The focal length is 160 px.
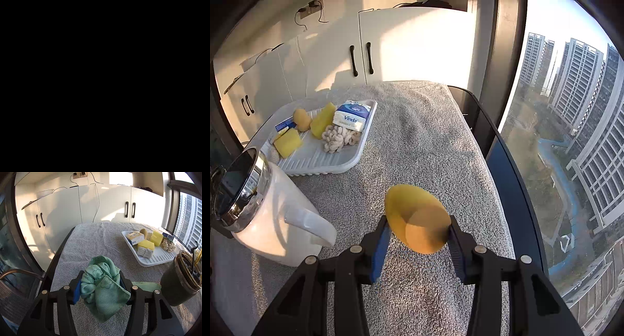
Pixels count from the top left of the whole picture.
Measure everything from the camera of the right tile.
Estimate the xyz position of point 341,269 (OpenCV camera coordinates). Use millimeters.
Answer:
(-36, 42, 60)

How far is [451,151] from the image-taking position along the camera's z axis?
24.0 centimetres

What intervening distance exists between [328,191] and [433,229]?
0.536 feet

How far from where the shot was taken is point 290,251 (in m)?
0.10

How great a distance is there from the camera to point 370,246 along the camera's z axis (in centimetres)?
8.1

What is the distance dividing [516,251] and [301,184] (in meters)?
0.31

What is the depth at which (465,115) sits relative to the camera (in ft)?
1.08

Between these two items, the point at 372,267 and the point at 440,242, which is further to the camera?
the point at 440,242

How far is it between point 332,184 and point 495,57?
1.916 ft

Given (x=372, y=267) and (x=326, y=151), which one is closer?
(x=372, y=267)

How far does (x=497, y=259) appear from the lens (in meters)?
0.07

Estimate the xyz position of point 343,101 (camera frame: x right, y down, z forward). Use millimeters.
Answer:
(-206, -214, 366)

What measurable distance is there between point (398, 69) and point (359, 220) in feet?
1.78

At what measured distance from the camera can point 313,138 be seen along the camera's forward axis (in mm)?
266

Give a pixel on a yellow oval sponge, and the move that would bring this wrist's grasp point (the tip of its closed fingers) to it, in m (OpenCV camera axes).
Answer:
(417, 216), offset (-0.001, -0.014, -0.035)

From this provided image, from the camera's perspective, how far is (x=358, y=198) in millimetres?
188

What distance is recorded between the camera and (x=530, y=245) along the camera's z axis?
0.495ft

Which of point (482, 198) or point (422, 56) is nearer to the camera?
point (482, 198)
